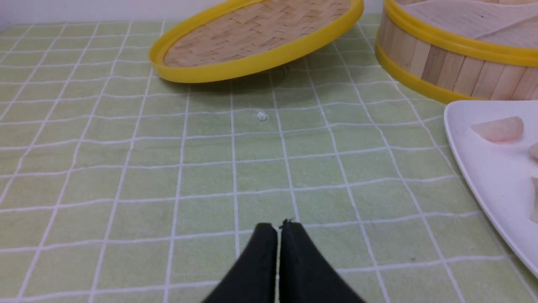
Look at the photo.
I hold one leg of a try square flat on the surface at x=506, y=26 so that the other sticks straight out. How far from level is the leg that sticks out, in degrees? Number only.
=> 85
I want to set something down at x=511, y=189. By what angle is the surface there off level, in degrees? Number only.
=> 1
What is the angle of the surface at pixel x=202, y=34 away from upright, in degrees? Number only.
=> 87
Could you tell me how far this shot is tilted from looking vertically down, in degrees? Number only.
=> 49
